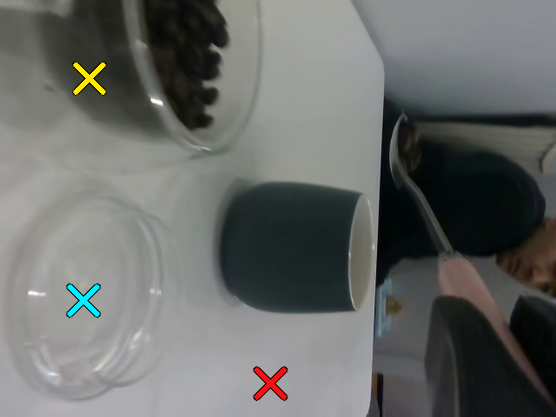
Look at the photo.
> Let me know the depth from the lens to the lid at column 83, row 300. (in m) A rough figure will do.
0.23 meters or so.
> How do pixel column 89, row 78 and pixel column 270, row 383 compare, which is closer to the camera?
Pretty sure it's pixel column 89, row 78.
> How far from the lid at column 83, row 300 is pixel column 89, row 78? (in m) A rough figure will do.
Approximately 0.11 meters.
